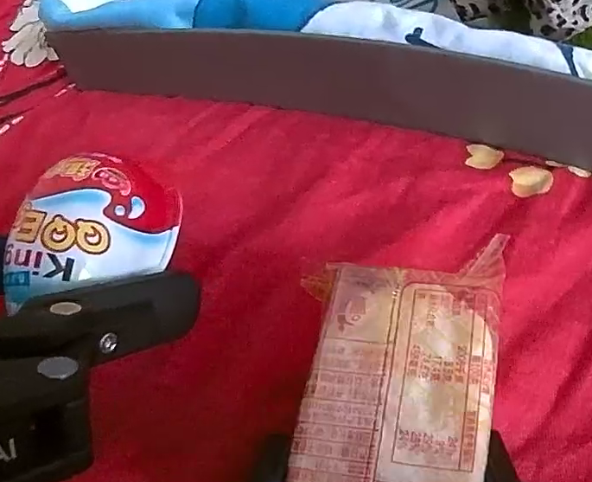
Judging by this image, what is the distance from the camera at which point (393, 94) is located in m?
0.175

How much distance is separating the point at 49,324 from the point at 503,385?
10.6cm

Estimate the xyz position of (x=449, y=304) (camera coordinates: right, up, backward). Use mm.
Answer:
(32, -13, -106)

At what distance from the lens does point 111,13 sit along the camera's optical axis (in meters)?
0.201

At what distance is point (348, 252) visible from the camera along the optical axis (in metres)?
0.155

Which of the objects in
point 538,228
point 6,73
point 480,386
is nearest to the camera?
point 480,386

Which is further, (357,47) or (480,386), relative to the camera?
(357,47)

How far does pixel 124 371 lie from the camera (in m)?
0.150

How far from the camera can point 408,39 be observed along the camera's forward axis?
15.9 centimetres

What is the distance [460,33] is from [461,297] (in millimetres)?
91

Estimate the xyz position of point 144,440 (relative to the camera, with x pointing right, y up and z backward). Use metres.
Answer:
(-0.043, -0.053, -0.135)

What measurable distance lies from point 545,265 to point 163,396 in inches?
4.52

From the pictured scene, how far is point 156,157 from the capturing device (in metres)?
0.207

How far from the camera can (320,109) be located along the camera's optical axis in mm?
197

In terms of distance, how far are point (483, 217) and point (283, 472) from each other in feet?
0.318

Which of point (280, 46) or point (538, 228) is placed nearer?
point (538, 228)

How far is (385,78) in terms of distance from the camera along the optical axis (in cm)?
17.2

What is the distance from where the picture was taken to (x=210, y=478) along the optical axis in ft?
0.409

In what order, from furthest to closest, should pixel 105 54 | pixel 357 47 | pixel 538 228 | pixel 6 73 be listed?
pixel 6 73 → pixel 105 54 → pixel 357 47 → pixel 538 228

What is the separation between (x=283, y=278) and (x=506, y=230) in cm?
6.7

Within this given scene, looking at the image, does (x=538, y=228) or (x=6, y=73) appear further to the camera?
(x=6, y=73)

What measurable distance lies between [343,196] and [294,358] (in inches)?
2.22

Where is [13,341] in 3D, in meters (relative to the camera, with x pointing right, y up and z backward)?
(-0.053, -0.016, -0.088)
